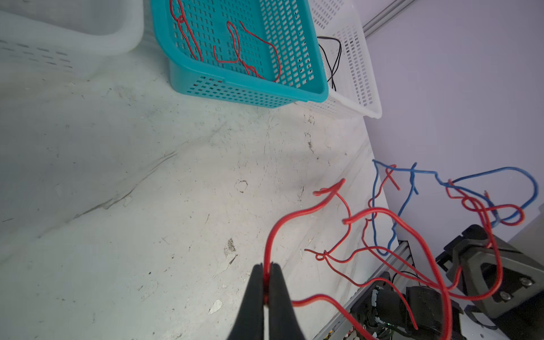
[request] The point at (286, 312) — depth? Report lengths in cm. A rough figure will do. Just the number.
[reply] 7
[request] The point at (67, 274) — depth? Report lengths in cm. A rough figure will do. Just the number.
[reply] 17
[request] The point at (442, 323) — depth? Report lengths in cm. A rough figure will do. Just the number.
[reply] 35
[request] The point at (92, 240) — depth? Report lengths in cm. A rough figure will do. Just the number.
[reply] 19
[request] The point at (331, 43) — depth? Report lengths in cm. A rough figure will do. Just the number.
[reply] 59
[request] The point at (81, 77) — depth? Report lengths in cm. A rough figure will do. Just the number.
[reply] 21
